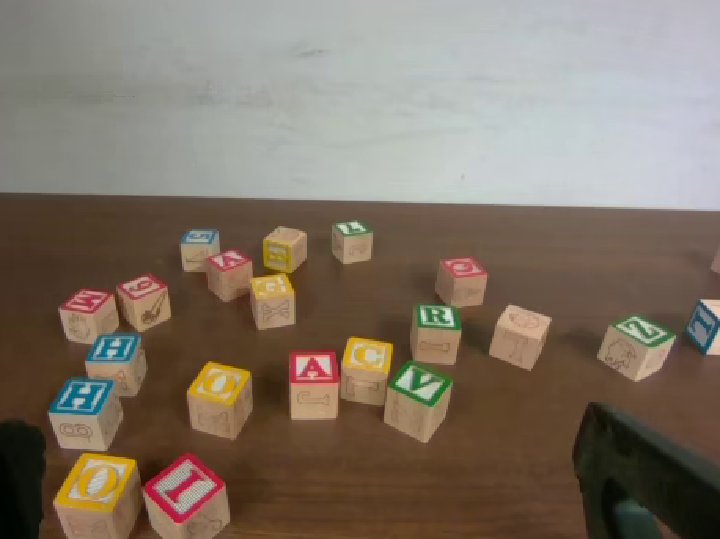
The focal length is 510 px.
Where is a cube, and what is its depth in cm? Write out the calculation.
Position in the image: (84, 412)
Edges: (49, 414), (121, 414)
Apparent size = 121 - 49 = 72 px
Actual size ≈ 4.1 cm
Distance from the camera = focal length × actual size / apparent size = 510 × 4.1 / 72 = 29.0 cm
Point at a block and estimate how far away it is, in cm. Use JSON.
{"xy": [98, 498], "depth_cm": 23.9}
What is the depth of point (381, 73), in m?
0.542
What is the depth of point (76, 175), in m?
0.633
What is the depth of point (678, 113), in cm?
53.8
